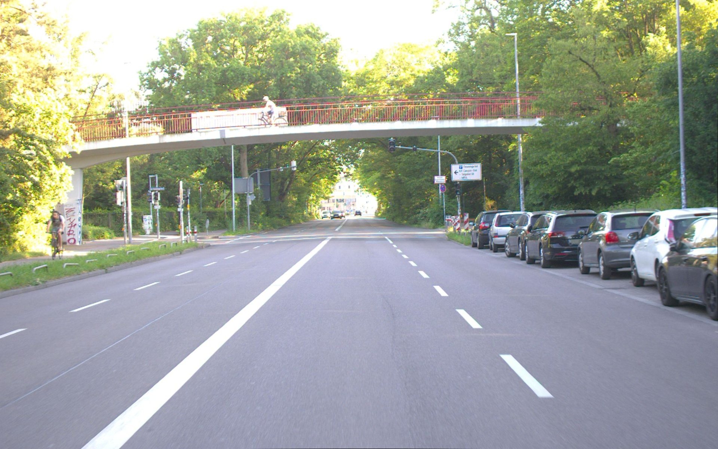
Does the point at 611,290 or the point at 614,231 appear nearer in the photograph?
the point at 611,290

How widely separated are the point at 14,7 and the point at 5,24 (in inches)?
29.8

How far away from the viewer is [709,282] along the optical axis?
55.3 feet

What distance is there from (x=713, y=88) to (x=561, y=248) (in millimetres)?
8275

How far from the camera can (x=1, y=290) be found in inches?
1058

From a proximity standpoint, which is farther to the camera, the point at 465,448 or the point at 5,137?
the point at 5,137

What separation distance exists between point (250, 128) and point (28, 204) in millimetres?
18069

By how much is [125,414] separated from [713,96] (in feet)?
99.6

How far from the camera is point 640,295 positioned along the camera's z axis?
22546mm

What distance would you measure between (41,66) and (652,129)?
2427 centimetres

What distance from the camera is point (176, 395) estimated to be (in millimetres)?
10435

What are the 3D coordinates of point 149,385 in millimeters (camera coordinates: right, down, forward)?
(-1800, 1431, 11143)

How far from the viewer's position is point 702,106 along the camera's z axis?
136ft

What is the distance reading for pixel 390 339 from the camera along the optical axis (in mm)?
14861

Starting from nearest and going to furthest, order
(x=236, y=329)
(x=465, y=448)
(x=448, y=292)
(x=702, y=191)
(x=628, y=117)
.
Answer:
(x=465, y=448)
(x=236, y=329)
(x=448, y=292)
(x=702, y=191)
(x=628, y=117)

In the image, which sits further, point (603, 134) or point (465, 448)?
point (603, 134)

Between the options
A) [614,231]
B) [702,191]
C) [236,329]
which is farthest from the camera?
[702,191]

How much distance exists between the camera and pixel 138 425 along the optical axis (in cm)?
899

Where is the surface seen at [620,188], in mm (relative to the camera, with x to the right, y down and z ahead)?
(11039, -1307, 53661)

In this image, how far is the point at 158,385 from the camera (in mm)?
11057

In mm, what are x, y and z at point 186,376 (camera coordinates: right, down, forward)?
(-1544, 1401, 11583)

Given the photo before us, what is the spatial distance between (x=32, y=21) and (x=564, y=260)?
28909 millimetres

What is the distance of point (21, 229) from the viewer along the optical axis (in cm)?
4814
